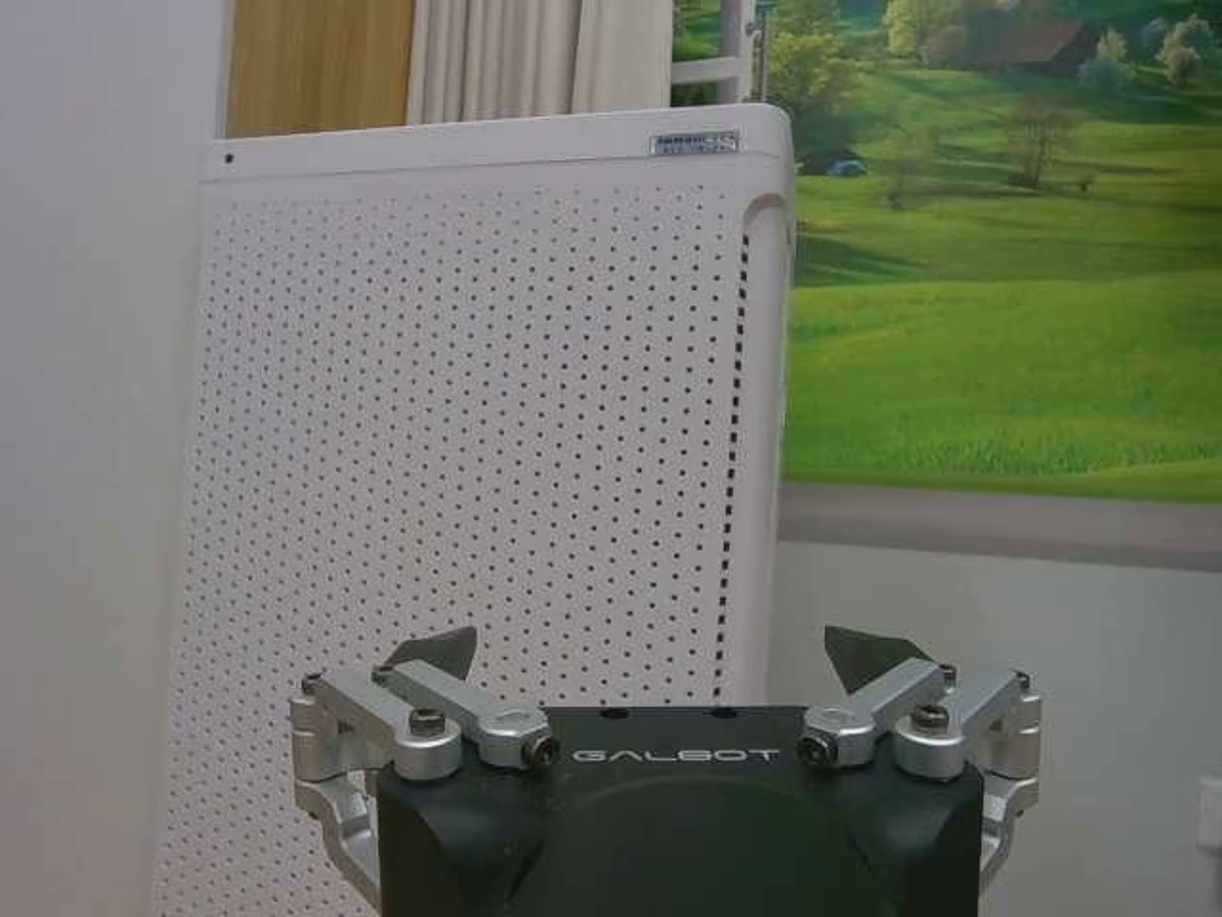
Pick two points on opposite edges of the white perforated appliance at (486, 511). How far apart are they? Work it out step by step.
True size ≈ 53.9 cm
Opposite edges: (188, 491), (775, 531)
Apparent size = sqrt((775 - 188)^2 + (531 - 491)^2) = 588 px
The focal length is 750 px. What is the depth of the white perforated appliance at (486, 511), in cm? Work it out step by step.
Distance = focal length * true size / apparent size = 750 * 53.9 / 588 = 68.8 cm
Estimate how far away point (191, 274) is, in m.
0.758
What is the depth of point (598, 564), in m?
0.598
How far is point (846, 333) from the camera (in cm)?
106.7
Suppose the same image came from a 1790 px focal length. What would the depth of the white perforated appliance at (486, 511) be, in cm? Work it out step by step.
Distance = focal length * true size / apparent size = 1790 * 53.9 / 588 = 164.1 cm
